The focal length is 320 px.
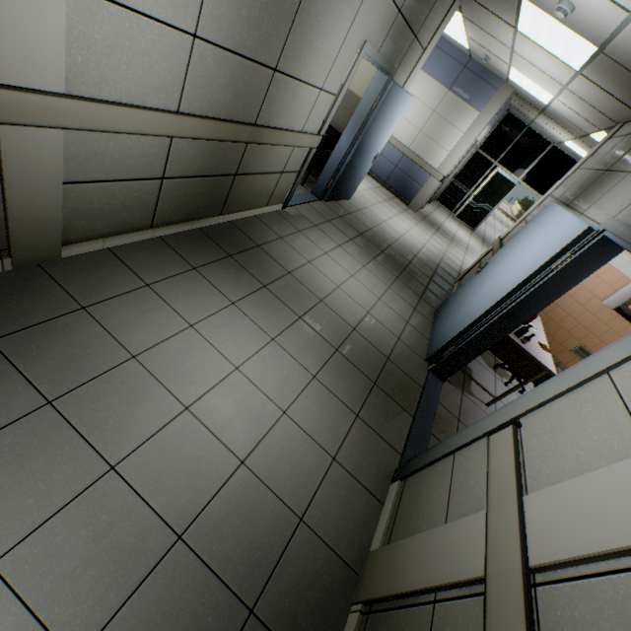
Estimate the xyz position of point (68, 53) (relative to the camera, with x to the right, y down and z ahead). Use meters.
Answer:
(-1.23, -1.31, 1.58)

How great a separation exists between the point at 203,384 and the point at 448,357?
268 cm

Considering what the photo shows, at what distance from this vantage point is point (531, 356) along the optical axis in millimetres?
3439

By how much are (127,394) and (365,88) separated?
19.8ft

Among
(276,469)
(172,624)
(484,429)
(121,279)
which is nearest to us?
(172,624)

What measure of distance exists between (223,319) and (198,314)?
207 millimetres

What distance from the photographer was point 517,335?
3555mm

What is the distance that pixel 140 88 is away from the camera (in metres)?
1.96

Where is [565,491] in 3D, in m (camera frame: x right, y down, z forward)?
(0.95, 0.67, 1.20)

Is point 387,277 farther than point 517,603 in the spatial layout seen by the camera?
Yes

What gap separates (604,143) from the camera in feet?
15.5

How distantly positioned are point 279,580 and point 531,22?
5930 millimetres

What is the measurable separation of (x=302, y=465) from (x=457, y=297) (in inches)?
131

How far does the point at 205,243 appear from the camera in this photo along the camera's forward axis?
3.30m

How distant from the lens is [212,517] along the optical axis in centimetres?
173

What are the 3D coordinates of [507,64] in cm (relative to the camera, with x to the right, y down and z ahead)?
(354, -463, 582)

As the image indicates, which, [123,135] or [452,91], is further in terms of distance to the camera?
[452,91]

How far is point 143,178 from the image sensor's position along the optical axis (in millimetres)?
2445

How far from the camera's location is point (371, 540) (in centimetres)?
208

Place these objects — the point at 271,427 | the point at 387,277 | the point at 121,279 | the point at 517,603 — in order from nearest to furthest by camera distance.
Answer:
the point at 517,603 < the point at 271,427 < the point at 121,279 < the point at 387,277

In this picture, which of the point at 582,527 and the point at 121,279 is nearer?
the point at 582,527

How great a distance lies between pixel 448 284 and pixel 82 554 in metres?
6.32

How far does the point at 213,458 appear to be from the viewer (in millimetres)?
1933
